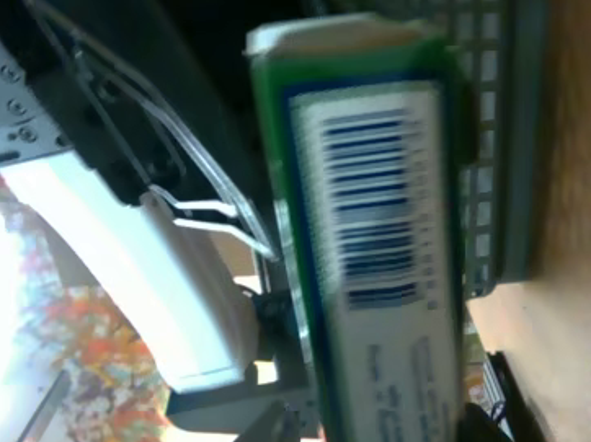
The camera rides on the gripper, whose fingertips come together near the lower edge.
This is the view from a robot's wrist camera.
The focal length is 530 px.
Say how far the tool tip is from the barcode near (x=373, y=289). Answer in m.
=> 0.039 m
